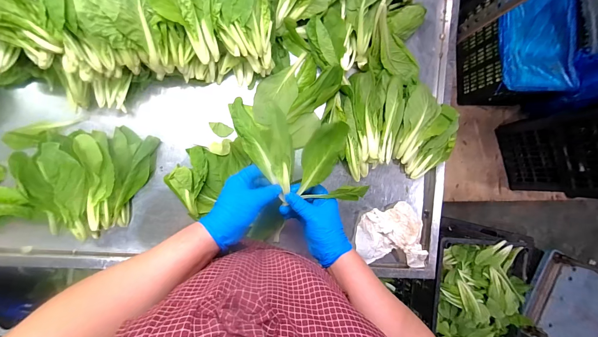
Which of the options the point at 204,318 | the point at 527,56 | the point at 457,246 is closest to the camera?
the point at 204,318

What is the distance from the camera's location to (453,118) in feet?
1.770

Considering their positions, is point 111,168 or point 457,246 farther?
point 457,246

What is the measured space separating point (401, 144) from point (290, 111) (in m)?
0.231

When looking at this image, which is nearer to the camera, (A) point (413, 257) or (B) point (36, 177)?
(B) point (36, 177)

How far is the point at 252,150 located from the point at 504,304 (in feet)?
2.997

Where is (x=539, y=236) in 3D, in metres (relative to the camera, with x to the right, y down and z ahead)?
(1.230, 0.345, 1.369)

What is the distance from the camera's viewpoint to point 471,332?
0.803 m

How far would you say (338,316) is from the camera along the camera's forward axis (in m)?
0.270

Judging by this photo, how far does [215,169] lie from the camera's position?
50.5 cm

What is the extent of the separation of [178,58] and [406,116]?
1.393ft

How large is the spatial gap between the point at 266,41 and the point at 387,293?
1.469 feet

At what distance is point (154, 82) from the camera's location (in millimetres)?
504

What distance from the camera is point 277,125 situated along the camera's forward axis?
1.317ft

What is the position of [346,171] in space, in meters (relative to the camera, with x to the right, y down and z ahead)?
(0.098, 0.007, 0.558)

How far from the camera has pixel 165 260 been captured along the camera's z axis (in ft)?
1.070

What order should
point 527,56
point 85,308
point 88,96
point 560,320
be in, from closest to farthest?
point 85,308, point 88,96, point 527,56, point 560,320

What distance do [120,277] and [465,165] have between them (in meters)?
1.353

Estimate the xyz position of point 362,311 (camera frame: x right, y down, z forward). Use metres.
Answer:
(0.090, 0.200, 0.375)

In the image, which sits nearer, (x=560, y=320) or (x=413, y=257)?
(x=413, y=257)

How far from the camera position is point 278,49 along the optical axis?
0.536 m

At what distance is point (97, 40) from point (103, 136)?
0.170 meters

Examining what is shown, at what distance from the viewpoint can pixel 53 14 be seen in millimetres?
353
